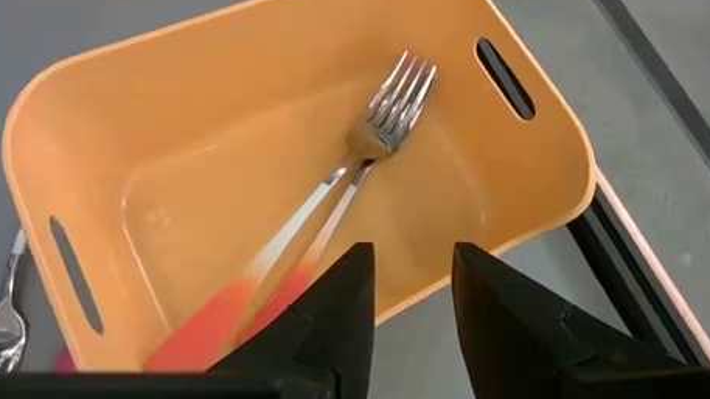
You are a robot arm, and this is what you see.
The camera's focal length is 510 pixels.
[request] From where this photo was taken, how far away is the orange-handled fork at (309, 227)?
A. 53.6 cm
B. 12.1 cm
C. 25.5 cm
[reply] C
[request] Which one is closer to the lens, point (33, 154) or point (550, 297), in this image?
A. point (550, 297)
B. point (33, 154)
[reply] A
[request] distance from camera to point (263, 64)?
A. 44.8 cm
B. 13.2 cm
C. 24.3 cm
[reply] C
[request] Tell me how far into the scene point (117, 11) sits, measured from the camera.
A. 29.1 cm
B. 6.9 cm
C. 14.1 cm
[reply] A
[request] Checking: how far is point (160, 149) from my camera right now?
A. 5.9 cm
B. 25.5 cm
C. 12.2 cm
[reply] B
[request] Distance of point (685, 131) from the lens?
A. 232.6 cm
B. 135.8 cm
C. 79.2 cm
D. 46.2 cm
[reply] B
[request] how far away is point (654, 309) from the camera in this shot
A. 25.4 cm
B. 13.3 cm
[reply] A
